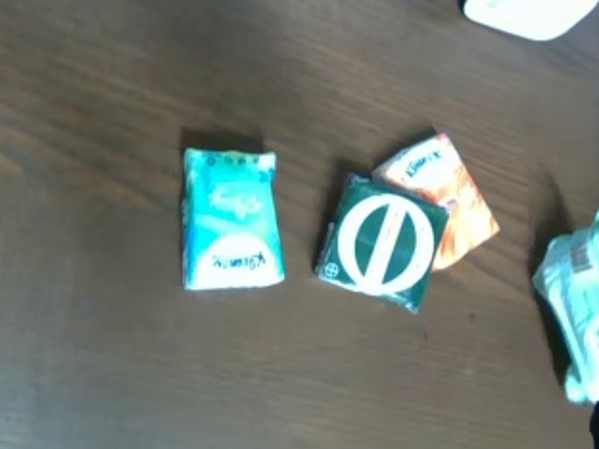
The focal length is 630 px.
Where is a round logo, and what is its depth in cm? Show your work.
Pixel: (404, 212)
Endpoints: (374, 196), (398, 291)
Span in pixels = √((398 − 374)² + (291 − 196)²) = 98 px
Real span ≈ 5.6 cm
Distance = focal length × real span ÷ span in pixels = 630 × 5.6 ÷ 98 = 36.0 cm
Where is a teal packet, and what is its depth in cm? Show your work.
Pixel: (233, 242)
Endpoints: (234, 152), (234, 286)
Span in pixels = 286 − 152 = 134 px
Real span ≈ 7.2 cm
Distance = focal length × real span ÷ span in pixels = 630 × 7.2 ÷ 134 = 33.9 cm
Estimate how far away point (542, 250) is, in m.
0.442
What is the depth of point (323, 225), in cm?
38.7
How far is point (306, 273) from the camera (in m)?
0.376
